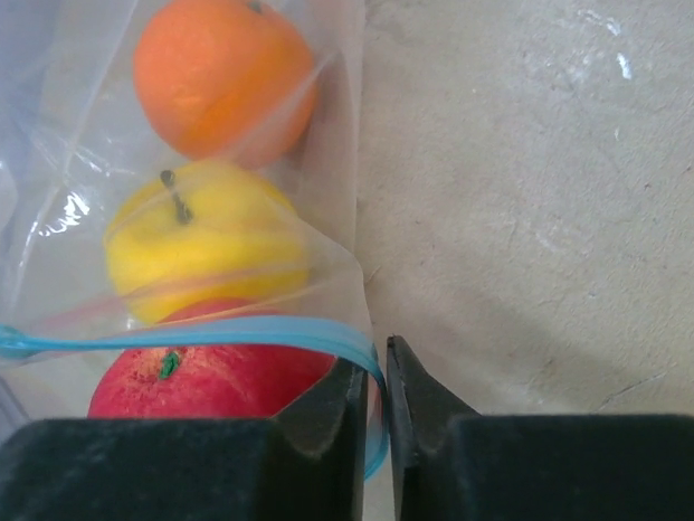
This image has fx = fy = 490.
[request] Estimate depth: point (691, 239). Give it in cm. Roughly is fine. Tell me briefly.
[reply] The camera is separated from point (691, 239) by 15 centimeters.
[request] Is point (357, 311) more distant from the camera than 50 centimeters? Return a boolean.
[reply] false
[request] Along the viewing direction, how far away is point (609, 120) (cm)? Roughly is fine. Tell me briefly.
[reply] The distance between the lens and point (609, 120) is 16 centimeters.
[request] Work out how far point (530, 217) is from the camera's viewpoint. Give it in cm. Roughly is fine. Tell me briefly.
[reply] The distance between the lens and point (530, 217) is 18 centimeters.
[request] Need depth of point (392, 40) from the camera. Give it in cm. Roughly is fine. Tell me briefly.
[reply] Point (392, 40) lies at roughly 21 centimeters from the camera.
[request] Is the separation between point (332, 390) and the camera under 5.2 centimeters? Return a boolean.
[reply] false
